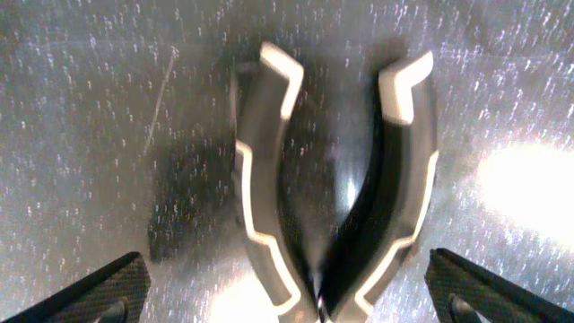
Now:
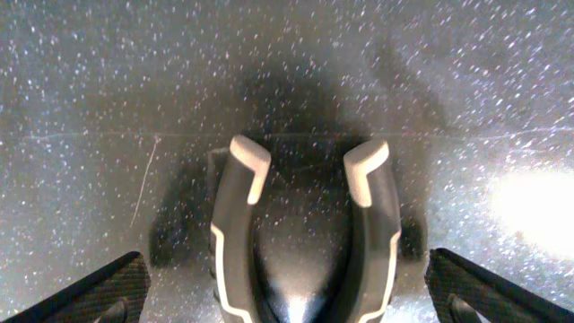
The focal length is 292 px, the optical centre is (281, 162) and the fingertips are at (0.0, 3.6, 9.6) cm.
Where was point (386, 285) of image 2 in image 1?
[421, 207]
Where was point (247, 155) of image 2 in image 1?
[280, 62]
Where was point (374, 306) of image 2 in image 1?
[407, 229]
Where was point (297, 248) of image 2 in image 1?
[322, 178]
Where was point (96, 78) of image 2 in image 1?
out of view
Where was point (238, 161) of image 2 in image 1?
[270, 68]
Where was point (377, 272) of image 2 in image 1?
[414, 191]
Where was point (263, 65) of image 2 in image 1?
out of view
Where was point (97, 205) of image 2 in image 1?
[106, 128]
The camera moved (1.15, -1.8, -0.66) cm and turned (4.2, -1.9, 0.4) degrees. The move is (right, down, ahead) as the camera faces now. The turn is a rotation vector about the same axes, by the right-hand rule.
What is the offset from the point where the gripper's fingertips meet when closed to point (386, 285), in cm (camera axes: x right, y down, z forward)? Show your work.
Same point in image 1: (421, 207)
Lens distortion: small
With the camera's turn undone = (421, 207) rotated by (-4.2, 1.9, -0.4) degrees = (436, 229)
Shift in y = 229 - 285 = -56 px
Pixels from centre = 229 - 162 = 67 px
Depth = (focal length * move down - pixels from centre * move ahead) / shift = (292 * (-1.8) - 67 * (-0.66)) / (-56) = (-525.6 - (-44.22)) / (-56) = -481.38 / (-56) = 8.6 cm
Right of the camera = (x - centre x) * depth / focal length = (386 - 281) * 8.6 / 292 = 3.1 cm
Down from the camera = (y - centre y) * depth / focal length = (285 - 162) * 8.6 / 292 = 3.6 cm
From the fingertips = (right, down, depth) - fingertips = (3.1, 3.6, 8.6) - (0.0, 3.6, 9.6) = (3.1, 0.0, -1.0) cm
Between the fingers? maybe
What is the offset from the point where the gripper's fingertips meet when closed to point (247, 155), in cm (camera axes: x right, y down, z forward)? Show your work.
Same point in image 1: (280, 62)
Lens distortion: small
With the camera's turn undone = (280, 62) rotated by (-4.2, 1.9, -0.4) degrees = (289, 85)
Shift in y = 85 - 155 = -70 px
Pixels from centre = 85 - 162 = -77 px
Depth = (focal length * move down - pixels from centre * move ahead) / shift = (292 * (-1.8) - (-77) * (-0.66)) / (-70) = (-525.6 - 50.82) / (-70) = -576.42 / (-70) = 8.2 cm
Right of the camera = (x - centre x) * depth / focal length = (247 - 281) * 8.2 / 292 = -1.0 cm
Down from the camera = (y - centre y) * depth / focal length = (155 - 162) * 8.2 / 292 = -0.2 cm
From the fingertips = (right, down, depth) - fingertips = (-1.0, -0.2, 8.2) - (0.0, 3.6, 9.6) = (-1.0, -3.8, -1.4) cm
Between the fingers? no
